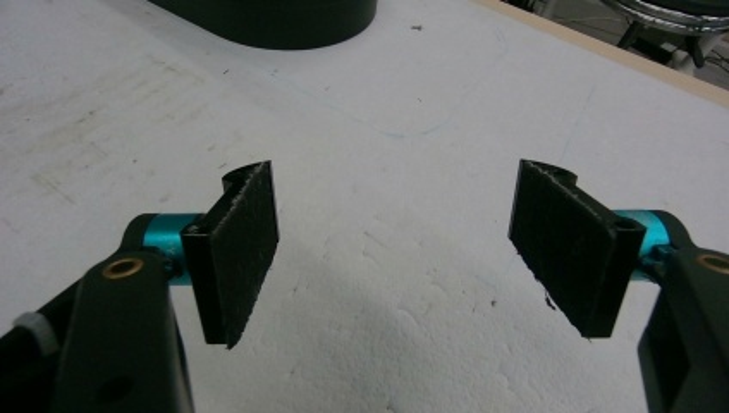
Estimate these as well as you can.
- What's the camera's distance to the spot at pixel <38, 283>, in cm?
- Depth: 14.9 centimeters.
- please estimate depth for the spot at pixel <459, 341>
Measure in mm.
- 152 millimeters from the camera.
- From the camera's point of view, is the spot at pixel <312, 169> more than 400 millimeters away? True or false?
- False
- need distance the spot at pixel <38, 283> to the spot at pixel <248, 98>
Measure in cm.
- Around 13.8 centimeters, point to point.
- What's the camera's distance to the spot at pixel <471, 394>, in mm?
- Roughly 140 millimeters.
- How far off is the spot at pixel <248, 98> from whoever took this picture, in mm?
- Roughly 228 millimeters from the viewpoint.
